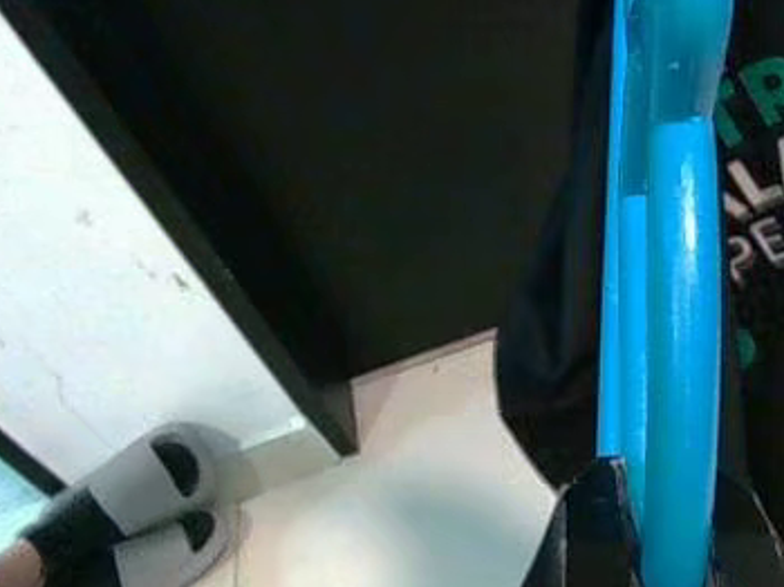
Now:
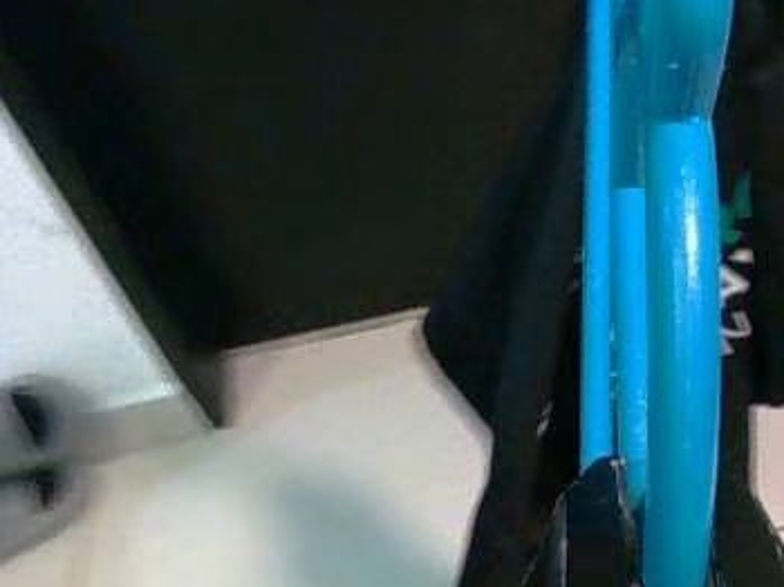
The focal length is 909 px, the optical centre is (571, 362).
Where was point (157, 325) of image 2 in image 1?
[282, 362]
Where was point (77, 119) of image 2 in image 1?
[187, 174]
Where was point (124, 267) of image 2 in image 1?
[245, 310]
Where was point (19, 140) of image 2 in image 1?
[138, 200]
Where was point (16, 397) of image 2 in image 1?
[159, 447]
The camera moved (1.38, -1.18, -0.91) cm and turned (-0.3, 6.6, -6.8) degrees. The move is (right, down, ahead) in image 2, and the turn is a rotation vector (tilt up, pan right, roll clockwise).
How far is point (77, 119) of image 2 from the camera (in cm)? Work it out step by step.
Same point in image 1: (187, 174)
Lens distortion: small
With the camera's turn undone = (187, 174) rotated by (0.3, -6.6, 6.8) degrees = (84, 105)
Disparity in y = 105 - 119 = -14 px
Pixels from centre = 105 - 362 = -257 px
Depth = (focal length · move down - pixels from centre · move ahead) / disparity = (909 · (-1.18) - (-257) · (-0.91)) / (-14) = (-1072.62 - 233.87) / (-14) = -1306.49 / (-14) = 93.3 cm
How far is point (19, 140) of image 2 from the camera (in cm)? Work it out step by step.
Same point in image 1: (138, 200)
Lens distortion: small
With the camera's turn undone = (138, 200) rotated by (0.3, -6.6, 6.8) degrees = (26, 125)
Disparity in y = 125 - 140 = -15 px
Pixels from centre = 125 - 362 = -237 px
Depth = (focal length · move down - pixels from centre · move ahead) / disparity = (909 · (-1.18) - (-237) · (-0.91)) / (-15) = (-1072.62 - 215.67) / (-15) = -1288.29 / (-15) = 85.9 cm
